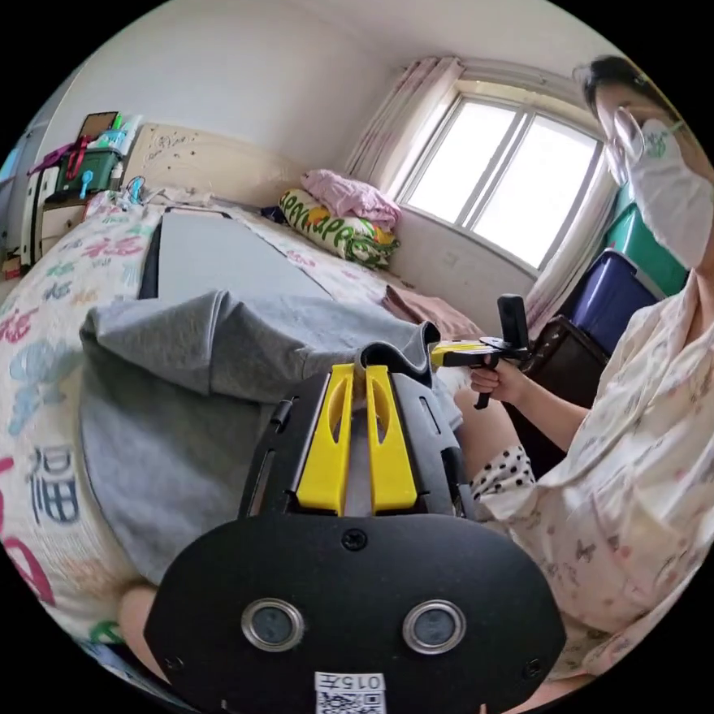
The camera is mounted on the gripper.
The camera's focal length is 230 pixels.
[request] Estimate depth: the spot at (360, 179).
[A] 165 cm
[B] 79 cm
[reply] [A]
[request] Estimate depth: the spot at (482, 286).
[A] 126 cm
[B] 229 cm
[reply] [A]
[request] Estimate depth: the spot at (391, 256).
[A] 166 cm
[B] 307 cm
[C] 569 cm
[reply] [A]
[request] Estimate depth: the spot at (222, 408).
[A] 34 cm
[B] 22 cm
[C] 14 cm
[D] 9 cm
[reply] [B]
